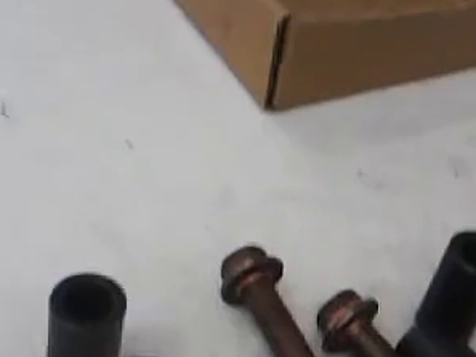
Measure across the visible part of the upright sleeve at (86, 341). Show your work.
Real size ≈ 1.6 cm
Edge pixels: (48, 340), (120, 343)
Apparent size = √((120 − 48)² + (343 − 340)²) = 72 px
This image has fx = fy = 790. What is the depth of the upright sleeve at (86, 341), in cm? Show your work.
Distance from the camera = focal length × real size / apparent size = 790 × 1.6 / 72 = 17.6 cm
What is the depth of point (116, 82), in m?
0.295
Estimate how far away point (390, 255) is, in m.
0.254
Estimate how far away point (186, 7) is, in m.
0.336
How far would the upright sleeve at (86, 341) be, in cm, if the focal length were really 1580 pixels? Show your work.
Distance from the camera = focal length × real size / apparent size = 1580 × 1.6 / 72 = 35.1 cm
